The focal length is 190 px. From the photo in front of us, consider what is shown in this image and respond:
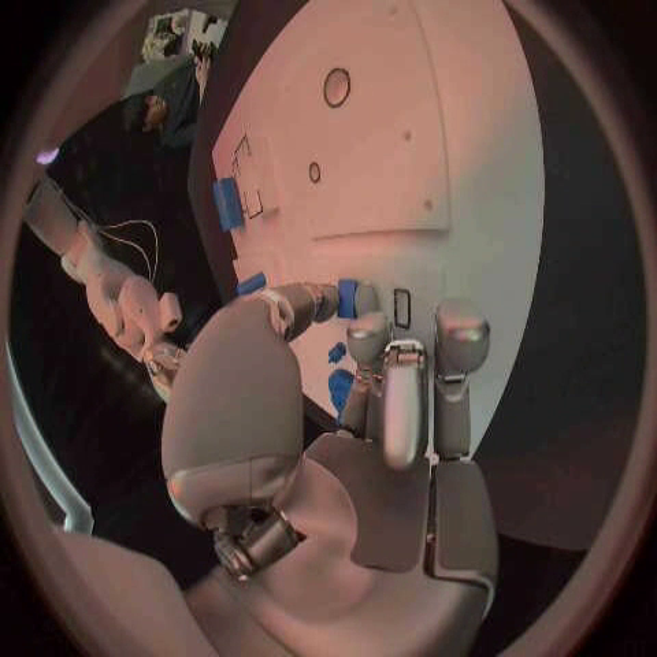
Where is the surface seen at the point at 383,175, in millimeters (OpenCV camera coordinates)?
(31, -70, 91)

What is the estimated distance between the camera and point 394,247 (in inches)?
4.40

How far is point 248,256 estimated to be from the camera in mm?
276

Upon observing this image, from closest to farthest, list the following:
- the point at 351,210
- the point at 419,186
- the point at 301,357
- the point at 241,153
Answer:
the point at 419,186, the point at 351,210, the point at 241,153, the point at 301,357

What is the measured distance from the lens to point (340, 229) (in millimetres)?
129

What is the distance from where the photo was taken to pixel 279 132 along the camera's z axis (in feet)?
0.422

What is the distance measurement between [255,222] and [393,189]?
0.194 m

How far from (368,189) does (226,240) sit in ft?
1.135

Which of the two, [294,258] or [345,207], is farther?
[294,258]

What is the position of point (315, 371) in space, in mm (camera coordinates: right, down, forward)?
(-21, 52, 275)

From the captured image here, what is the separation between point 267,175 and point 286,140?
39mm

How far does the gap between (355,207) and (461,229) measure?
6.7 centimetres

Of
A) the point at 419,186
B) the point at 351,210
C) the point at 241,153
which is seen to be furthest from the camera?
the point at 241,153

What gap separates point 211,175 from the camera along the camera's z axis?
0.282m

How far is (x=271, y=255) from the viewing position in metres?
0.222

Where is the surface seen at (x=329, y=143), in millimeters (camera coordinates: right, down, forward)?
(0, -101, 103)

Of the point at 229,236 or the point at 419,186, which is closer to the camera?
the point at 419,186

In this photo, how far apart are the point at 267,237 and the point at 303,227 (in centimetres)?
7.4

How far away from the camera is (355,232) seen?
0.397 ft

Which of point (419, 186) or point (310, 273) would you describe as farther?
point (310, 273)

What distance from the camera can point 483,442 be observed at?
115 mm

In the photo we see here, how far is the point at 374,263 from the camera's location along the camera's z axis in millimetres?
126

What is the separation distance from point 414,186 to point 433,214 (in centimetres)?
1.6
